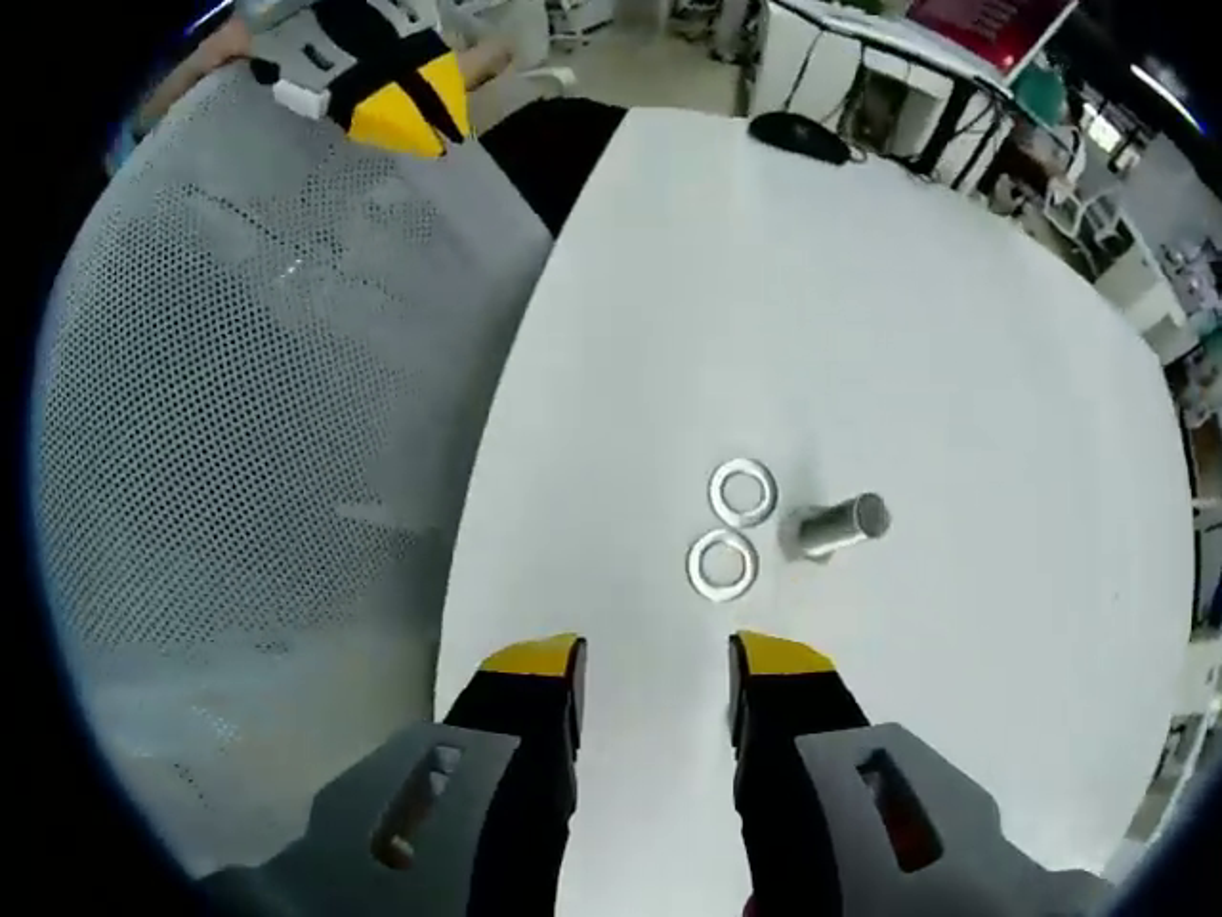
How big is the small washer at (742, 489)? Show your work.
Real size ≈ 3.6 cm
Opposite edges: (742, 459), (742, 528)
Apparent size = 528 - 459 = 69 px
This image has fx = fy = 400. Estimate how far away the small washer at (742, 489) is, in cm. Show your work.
Depth = focal length × real size / apparent size = 400 × 3.6 / 69 = 20.9 cm
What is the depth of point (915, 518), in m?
0.20
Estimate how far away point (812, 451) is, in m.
0.21
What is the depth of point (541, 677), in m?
0.08
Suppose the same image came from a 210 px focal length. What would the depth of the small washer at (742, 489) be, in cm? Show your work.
Depth = focal length × real size / apparent size = 210 × 3.6 / 69 = 11.0 cm
